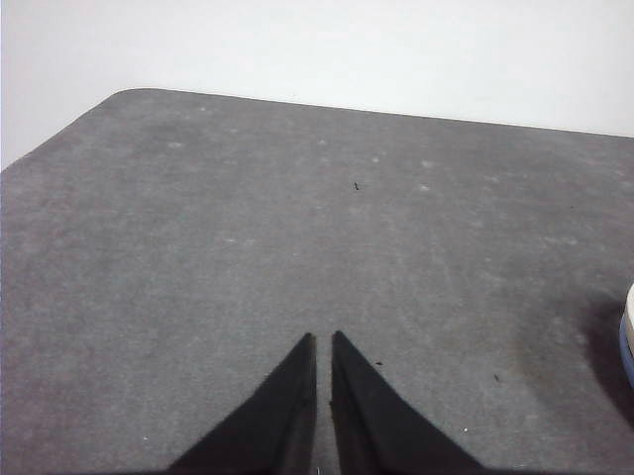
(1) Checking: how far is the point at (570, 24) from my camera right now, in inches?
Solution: 25.6 in
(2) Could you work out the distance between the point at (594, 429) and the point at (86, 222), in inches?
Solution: 15.1 in
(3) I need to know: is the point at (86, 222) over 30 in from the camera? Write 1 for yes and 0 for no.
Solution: 0
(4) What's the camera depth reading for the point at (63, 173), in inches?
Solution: 17.2 in
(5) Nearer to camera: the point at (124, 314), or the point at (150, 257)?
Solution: the point at (124, 314)
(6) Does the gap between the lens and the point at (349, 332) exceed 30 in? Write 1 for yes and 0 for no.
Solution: 0
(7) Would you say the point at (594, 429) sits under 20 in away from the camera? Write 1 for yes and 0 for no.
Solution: 1
